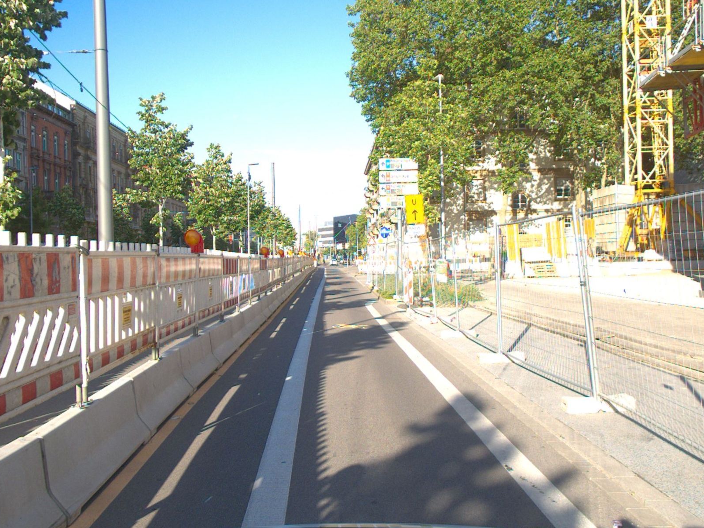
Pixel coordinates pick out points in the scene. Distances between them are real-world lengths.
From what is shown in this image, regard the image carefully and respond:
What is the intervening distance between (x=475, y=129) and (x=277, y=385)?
4879 cm

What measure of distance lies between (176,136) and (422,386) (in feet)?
43.9

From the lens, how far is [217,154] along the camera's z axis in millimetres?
30136

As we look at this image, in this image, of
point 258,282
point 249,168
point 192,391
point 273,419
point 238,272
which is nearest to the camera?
point 273,419

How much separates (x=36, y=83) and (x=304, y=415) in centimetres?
715

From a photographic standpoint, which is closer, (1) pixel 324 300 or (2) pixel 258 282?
(2) pixel 258 282

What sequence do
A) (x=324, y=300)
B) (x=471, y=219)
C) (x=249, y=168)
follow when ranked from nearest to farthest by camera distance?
1. (x=324, y=300)
2. (x=249, y=168)
3. (x=471, y=219)

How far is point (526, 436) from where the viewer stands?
652cm

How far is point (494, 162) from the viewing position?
5899 centimetres

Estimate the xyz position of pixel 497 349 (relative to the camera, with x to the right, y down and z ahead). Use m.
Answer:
(2.28, 1.28, 11.17)

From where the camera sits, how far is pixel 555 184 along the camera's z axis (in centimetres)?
5916

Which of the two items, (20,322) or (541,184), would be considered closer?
(20,322)

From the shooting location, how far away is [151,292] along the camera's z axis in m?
6.82

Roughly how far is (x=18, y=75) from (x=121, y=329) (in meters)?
5.70

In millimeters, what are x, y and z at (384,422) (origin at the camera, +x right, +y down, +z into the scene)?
(314, 1474, 6933)

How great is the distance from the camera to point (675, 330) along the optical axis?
13.2 metres

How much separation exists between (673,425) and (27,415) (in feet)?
18.4

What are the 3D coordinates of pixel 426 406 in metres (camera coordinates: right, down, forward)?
(0.81, 1.48, 7.77)

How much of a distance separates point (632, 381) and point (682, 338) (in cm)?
368

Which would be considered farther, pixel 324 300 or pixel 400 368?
pixel 324 300

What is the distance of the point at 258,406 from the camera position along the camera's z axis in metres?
7.70

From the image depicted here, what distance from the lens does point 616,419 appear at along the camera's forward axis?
7.05m

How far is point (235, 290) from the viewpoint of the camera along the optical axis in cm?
1301
